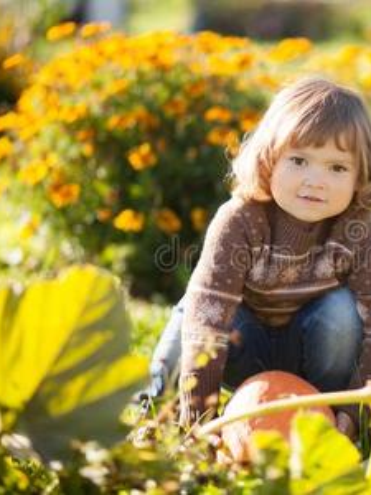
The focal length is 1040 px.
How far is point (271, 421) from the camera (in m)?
2.44
